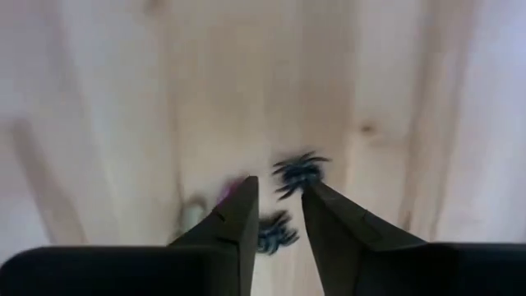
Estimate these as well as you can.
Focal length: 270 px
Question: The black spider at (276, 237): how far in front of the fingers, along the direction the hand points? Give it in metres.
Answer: 0.033

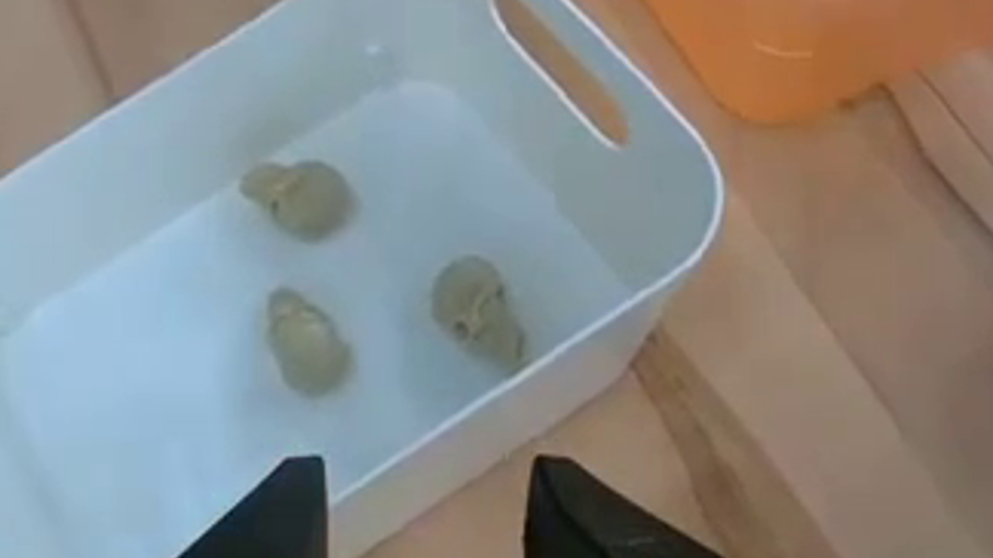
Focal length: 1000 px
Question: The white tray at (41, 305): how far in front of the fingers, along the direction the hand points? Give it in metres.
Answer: 0.203

